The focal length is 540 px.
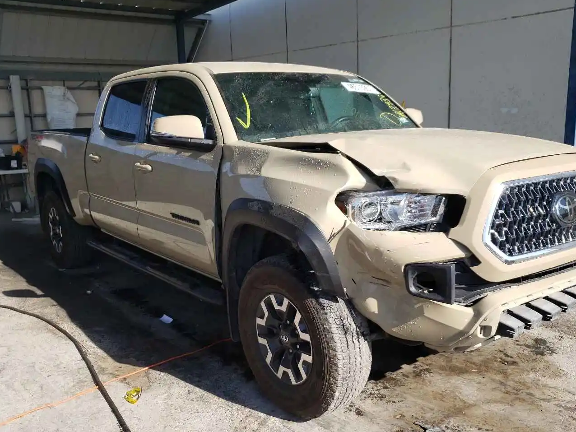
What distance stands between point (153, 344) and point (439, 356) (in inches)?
82.5

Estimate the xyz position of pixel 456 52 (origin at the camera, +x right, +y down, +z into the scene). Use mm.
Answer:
(2511, -2443, 8176)

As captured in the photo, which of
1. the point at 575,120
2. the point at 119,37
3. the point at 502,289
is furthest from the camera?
the point at 119,37

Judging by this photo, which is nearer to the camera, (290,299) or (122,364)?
(290,299)

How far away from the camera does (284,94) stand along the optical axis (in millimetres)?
3798

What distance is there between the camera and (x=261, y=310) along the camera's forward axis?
301 cm

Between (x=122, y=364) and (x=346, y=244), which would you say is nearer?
(x=346, y=244)

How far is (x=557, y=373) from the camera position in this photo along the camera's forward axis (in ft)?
11.3

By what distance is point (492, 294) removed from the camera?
2.42 meters

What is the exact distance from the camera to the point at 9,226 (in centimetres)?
956

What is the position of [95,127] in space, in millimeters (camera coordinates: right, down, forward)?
(-1763, -809, 5030)

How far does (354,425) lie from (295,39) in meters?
9.49

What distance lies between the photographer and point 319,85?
13.3 feet

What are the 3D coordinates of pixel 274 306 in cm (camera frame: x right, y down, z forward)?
(-7, 49, 293)

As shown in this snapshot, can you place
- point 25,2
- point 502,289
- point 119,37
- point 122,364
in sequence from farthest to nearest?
point 119,37
point 25,2
point 122,364
point 502,289

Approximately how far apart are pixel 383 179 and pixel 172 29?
12461mm

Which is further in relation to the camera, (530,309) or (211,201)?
(211,201)

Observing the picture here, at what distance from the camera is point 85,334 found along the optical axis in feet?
14.2

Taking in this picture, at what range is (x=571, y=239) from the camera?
2.77 meters

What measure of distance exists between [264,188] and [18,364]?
230 centimetres

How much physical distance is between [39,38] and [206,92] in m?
10.3

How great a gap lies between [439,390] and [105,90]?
3883 mm

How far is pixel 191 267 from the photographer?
12.9 feet
